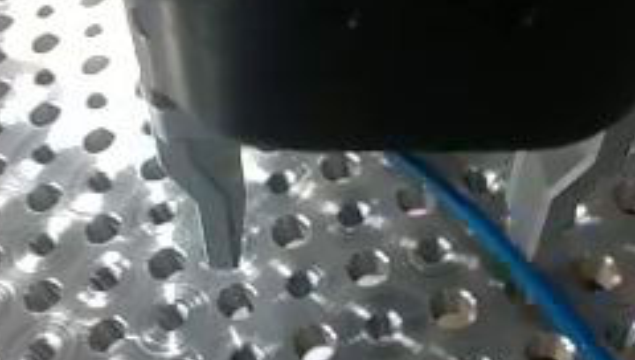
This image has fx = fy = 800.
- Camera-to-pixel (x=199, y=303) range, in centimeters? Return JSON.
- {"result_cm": 17.0}
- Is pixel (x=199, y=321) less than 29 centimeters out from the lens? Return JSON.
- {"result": true}
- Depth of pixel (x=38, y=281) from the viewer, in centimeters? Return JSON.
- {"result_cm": 18.1}
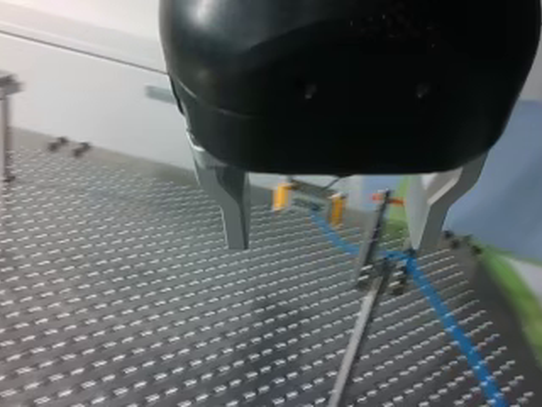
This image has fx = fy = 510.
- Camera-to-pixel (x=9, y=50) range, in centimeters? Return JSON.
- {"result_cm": 111.0}
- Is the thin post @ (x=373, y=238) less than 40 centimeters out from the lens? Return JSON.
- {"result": true}
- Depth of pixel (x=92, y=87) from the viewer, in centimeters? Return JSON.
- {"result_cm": 112.7}
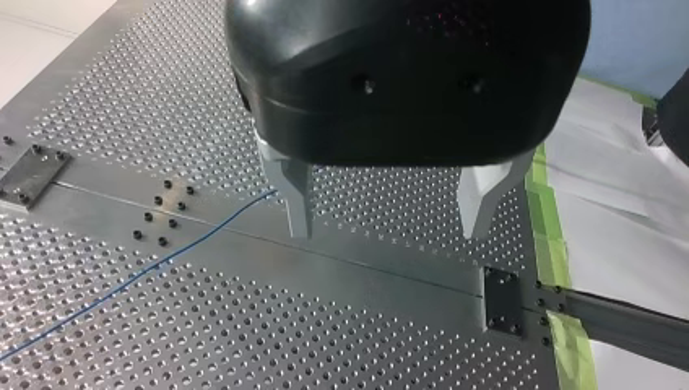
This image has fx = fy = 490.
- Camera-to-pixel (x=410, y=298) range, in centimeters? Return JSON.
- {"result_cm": 63.3}
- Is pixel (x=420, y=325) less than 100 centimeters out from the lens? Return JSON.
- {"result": true}
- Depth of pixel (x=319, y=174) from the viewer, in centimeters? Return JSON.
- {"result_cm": 74.1}
